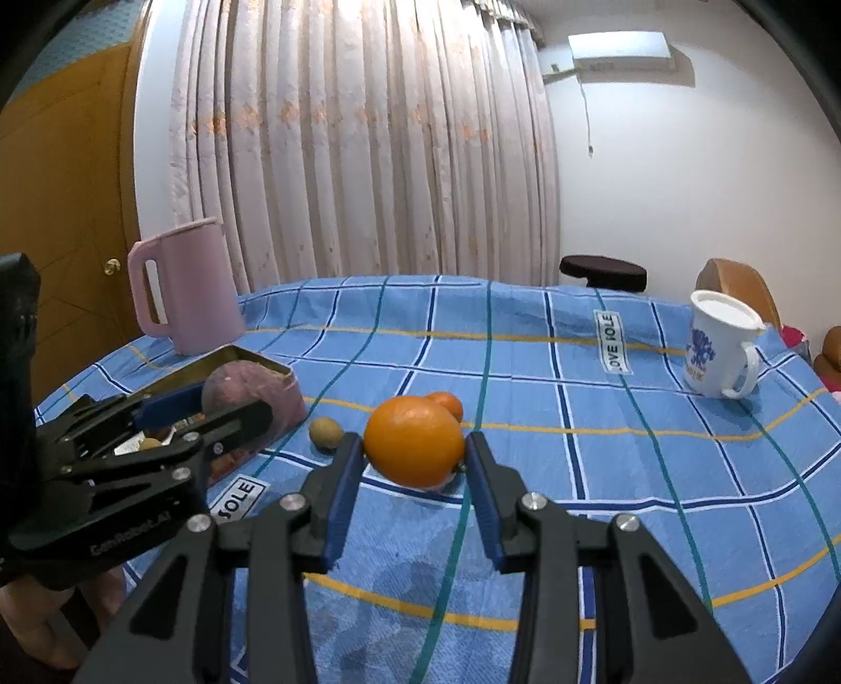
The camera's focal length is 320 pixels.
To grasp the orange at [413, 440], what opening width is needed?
1.4 inches
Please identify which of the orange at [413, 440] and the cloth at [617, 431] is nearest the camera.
The orange
